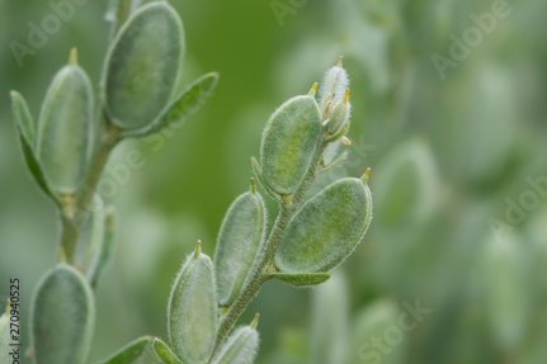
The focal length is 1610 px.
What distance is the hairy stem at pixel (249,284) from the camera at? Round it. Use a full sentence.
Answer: The z-distance from the camera to the hairy stem at pixel (249,284) is 0.15 meters.
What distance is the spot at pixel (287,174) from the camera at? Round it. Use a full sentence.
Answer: The z-distance from the camera to the spot at pixel (287,174) is 0.15 meters.
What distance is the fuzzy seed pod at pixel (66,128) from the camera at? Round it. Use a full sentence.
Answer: The z-distance from the camera to the fuzzy seed pod at pixel (66,128) is 0.16 meters.
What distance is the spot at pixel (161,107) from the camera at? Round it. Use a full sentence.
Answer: The z-distance from the camera to the spot at pixel (161,107) is 0.16 meters.
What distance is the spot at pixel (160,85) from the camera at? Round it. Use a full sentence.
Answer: The z-distance from the camera to the spot at pixel (160,85) is 0.16 meters.
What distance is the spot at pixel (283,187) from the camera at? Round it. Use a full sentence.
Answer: The z-distance from the camera to the spot at pixel (283,187) is 0.15 meters.
